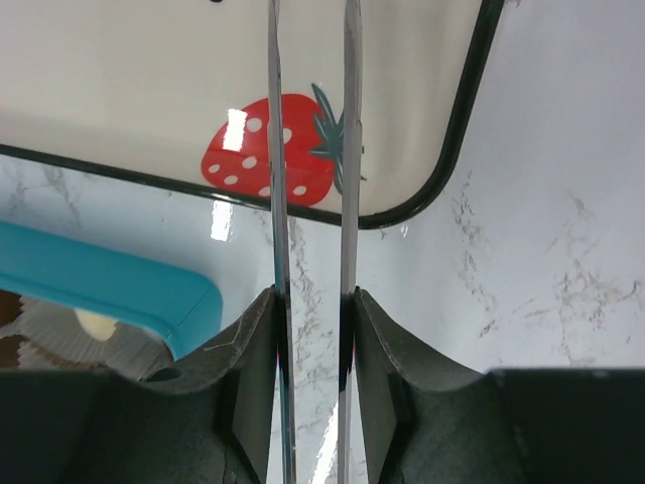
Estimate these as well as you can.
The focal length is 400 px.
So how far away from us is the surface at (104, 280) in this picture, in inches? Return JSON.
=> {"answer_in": 8.6}
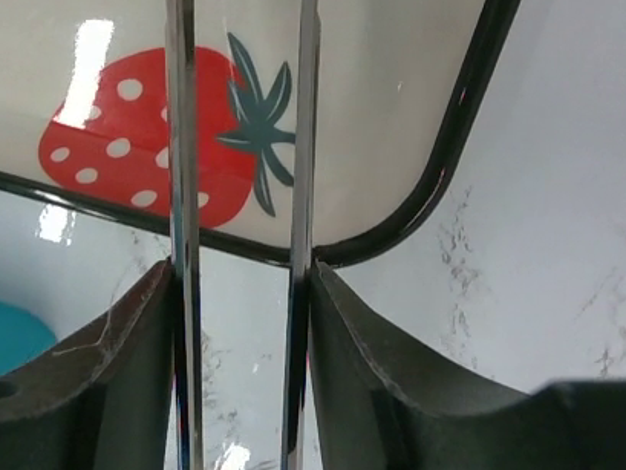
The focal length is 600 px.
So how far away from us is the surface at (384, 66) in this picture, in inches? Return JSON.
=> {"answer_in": 7.2}
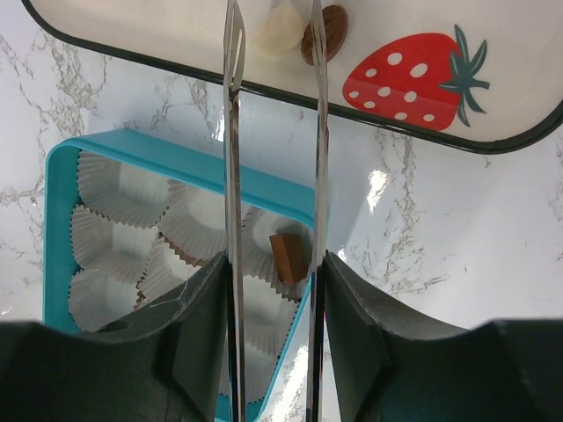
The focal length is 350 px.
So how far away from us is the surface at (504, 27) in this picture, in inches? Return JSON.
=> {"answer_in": 7.7}
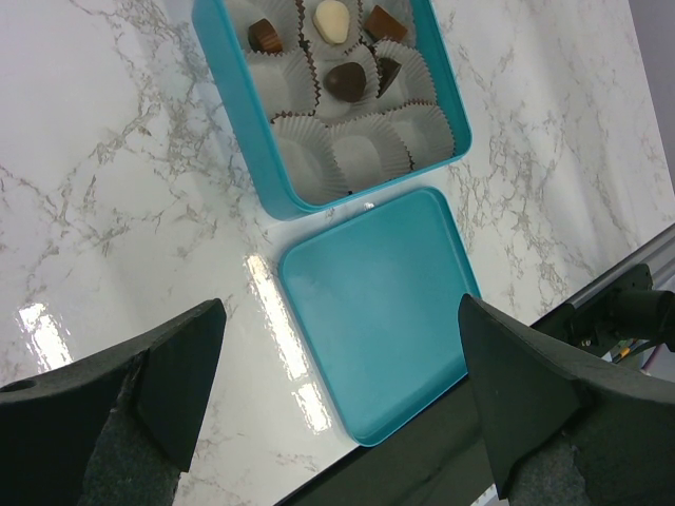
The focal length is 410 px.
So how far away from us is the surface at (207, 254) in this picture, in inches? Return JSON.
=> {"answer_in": 12.0}
